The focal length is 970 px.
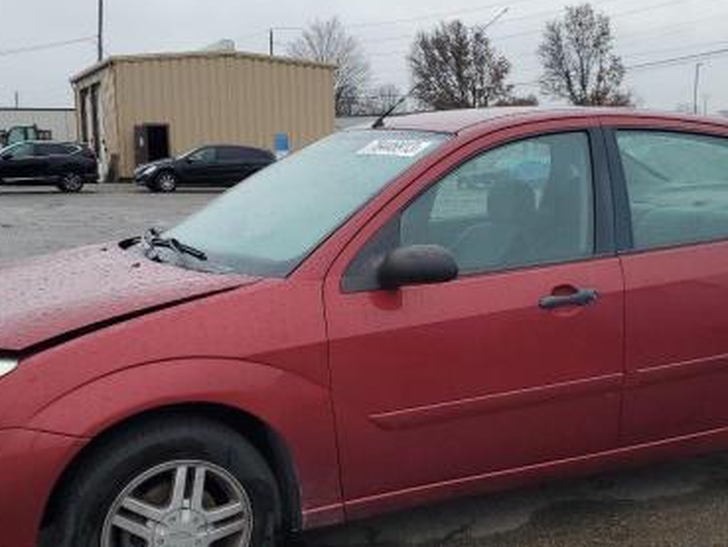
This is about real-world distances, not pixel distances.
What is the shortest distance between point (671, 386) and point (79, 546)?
2212 millimetres

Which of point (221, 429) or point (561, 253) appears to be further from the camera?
point (561, 253)

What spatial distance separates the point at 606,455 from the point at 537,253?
2.68 ft

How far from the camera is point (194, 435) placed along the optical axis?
2.92 meters

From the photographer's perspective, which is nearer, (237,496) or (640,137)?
(237,496)

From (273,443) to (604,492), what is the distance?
5.69 feet

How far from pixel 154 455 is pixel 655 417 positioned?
1916 mm

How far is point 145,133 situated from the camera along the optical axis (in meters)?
34.0

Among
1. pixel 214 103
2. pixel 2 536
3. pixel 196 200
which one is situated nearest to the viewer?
pixel 2 536

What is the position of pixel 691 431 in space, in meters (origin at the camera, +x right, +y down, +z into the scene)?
(1.29, 0.62, 3.80)

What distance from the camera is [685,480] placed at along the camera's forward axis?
14.1 feet

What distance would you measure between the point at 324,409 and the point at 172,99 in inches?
1301

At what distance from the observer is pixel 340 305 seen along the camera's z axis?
313 cm

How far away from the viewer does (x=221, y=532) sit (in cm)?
301

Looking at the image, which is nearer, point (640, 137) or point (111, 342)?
point (111, 342)

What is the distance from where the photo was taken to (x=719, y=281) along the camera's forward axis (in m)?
3.72

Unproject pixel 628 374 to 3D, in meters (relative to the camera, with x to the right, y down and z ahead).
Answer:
(0.97, 0.37, 3.56)

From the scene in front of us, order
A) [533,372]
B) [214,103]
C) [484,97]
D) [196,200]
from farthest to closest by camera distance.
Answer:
[484,97]
[214,103]
[196,200]
[533,372]

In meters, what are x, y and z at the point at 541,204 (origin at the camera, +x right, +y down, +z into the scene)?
(0.66, -0.25, 3.61)

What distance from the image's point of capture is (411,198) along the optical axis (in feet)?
11.0

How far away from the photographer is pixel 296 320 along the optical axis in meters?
3.06

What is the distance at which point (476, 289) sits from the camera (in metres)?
3.31

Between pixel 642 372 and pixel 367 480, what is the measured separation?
3.73 ft
